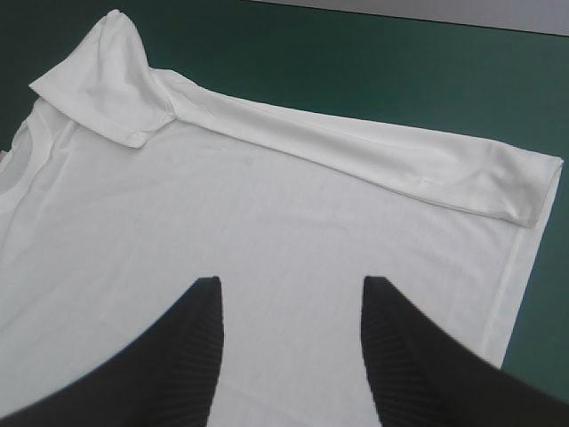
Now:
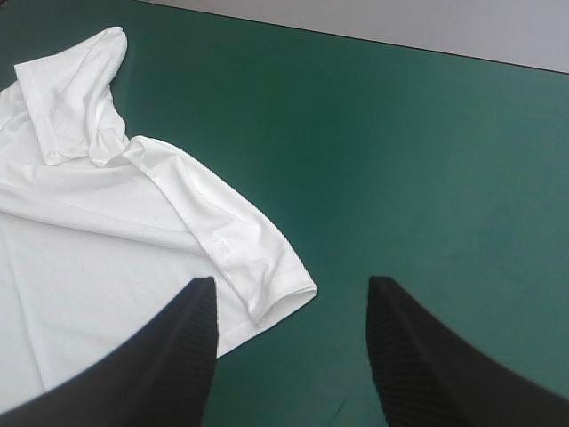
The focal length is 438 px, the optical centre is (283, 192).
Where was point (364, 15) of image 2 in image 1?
out of view
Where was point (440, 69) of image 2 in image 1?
[420, 37]
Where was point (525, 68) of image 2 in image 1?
[507, 31]
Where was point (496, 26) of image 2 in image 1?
out of view
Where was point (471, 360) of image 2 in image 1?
on the gripper
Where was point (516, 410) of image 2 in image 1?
on the gripper
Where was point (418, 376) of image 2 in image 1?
on the gripper
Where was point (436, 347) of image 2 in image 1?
on the gripper
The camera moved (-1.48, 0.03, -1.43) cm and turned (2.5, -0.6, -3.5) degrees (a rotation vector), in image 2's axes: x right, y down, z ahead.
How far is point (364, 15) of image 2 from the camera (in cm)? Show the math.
In image 1: out of view, so can't triangulate
Depth by eye ≈ 59.2 cm
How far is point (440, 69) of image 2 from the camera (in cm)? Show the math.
In image 1: (420, 37)
Lens distortion: small
Without the rotation = (420, 37) rotated by (-2.5, 0.6, 3.5) degrees = (432, 66)
Disparity in x = 432 − 440 = -8 px, too small to triangulate
Depth by eye ≈ 52.4 cm
